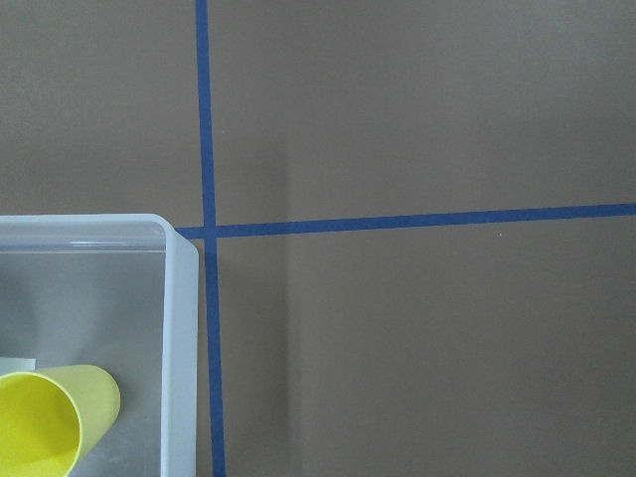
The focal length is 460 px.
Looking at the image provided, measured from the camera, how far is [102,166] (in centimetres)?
38.5

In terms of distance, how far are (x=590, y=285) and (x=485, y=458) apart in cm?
16.6

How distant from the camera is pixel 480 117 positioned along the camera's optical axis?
394 mm

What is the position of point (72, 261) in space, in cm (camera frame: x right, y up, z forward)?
(-20.1, -1.7, 37.8)

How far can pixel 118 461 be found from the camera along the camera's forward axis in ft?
1.205

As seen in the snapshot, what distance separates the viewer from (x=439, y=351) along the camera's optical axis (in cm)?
37.7

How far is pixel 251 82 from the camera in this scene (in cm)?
39.4

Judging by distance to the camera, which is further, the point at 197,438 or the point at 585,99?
the point at 585,99

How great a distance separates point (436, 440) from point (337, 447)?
0.263 ft

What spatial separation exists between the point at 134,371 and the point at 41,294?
9.9cm

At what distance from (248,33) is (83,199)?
0.198m

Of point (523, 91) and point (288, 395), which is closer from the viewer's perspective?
point (288, 395)

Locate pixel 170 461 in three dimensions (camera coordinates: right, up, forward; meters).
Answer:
(-0.090, -0.134, 0.280)

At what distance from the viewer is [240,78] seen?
0.394 metres

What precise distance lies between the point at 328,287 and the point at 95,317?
19.0cm

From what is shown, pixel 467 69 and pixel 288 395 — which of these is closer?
pixel 288 395

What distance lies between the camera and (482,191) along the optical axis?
0.389 meters

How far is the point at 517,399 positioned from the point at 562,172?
19.4 cm

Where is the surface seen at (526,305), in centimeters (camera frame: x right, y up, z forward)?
(17.1, -5.3, 38.1)

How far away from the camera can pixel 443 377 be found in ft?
1.232

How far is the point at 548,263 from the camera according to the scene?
1.262 feet
